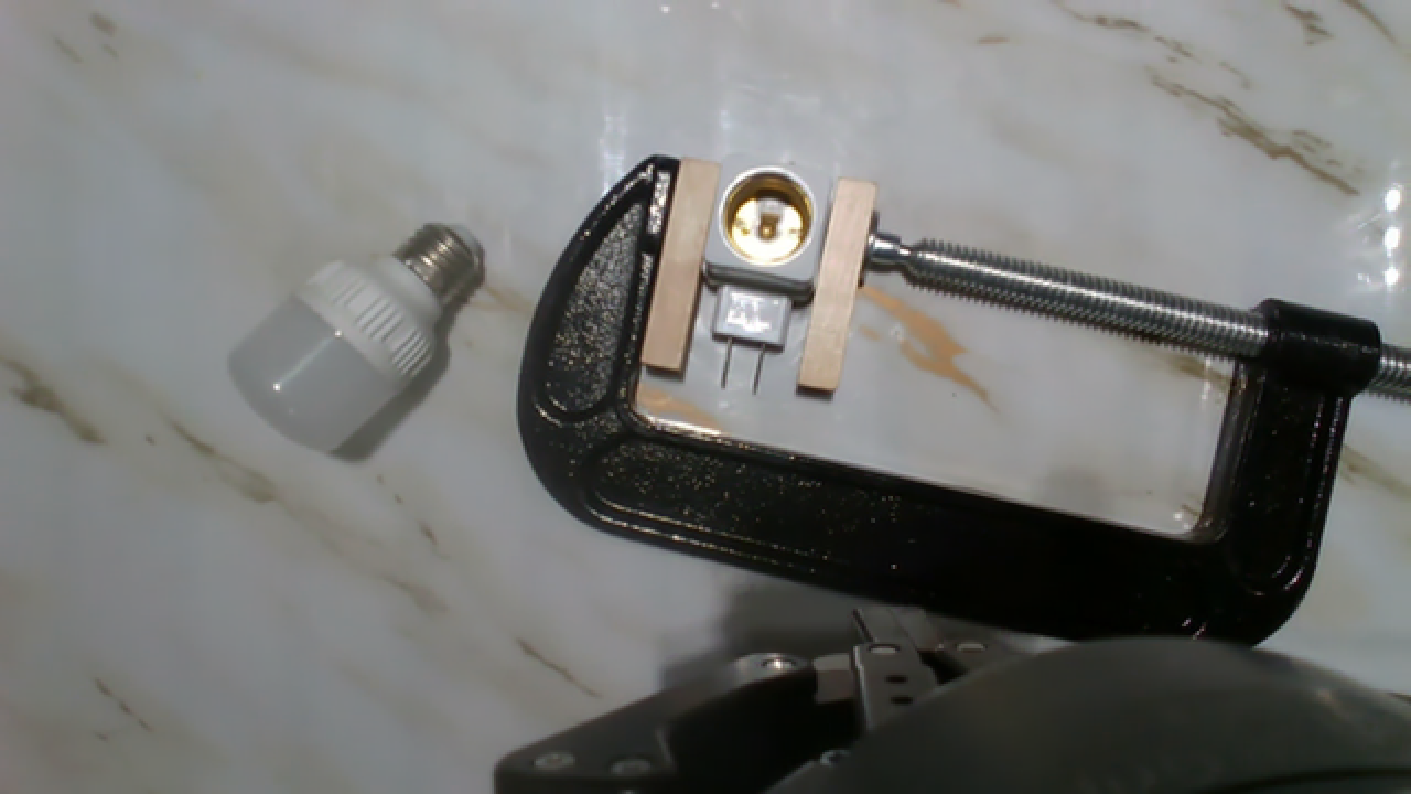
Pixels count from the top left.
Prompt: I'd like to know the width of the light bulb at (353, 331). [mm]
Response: About 48 millimeters.

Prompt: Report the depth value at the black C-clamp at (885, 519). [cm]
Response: About 36.3 centimeters.

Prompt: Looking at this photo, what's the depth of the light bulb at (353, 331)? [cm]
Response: About 33.1 centimeters.

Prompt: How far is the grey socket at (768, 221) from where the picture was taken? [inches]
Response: About 13.9 inches.

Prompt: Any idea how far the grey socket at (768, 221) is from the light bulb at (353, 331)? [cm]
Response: About 14.6 centimeters.

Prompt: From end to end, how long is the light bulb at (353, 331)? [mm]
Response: About 92 millimeters.

